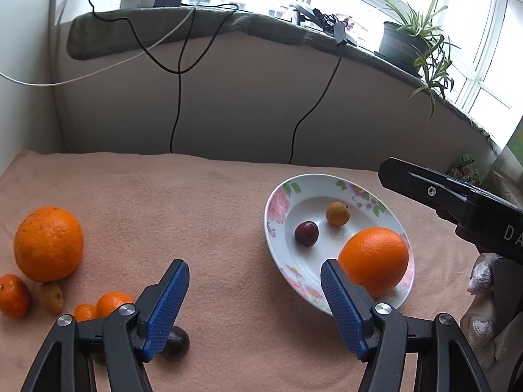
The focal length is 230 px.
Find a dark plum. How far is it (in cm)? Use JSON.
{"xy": [306, 233], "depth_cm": 22.2}
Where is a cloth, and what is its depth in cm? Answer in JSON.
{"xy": [184, 208], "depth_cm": 23.6}
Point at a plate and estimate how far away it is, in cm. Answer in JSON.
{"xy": [278, 253], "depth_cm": 18.7}
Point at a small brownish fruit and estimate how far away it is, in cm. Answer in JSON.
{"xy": [337, 214], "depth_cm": 24.6}
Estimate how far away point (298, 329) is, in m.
0.171
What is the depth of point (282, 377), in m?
0.139
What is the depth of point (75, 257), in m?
0.144
